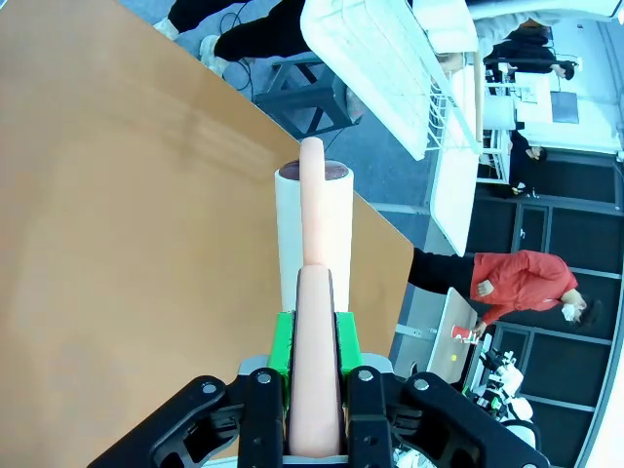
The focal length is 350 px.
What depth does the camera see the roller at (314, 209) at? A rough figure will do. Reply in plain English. Approximately 0.15 metres.
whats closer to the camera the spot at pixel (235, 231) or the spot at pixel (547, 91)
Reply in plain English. The spot at pixel (235, 231) is closer.
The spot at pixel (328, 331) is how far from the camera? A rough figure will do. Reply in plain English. 0.13 metres from the camera.
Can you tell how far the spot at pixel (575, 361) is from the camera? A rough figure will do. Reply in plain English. It's roughly 3.15 metres from the lens.
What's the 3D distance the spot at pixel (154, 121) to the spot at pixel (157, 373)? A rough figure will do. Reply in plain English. Looks like 0.34 metres.
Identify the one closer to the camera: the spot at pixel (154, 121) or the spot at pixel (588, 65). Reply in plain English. the spot at pixel (154, 121)
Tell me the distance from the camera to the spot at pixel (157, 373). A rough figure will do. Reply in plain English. That's 0.44 metres.
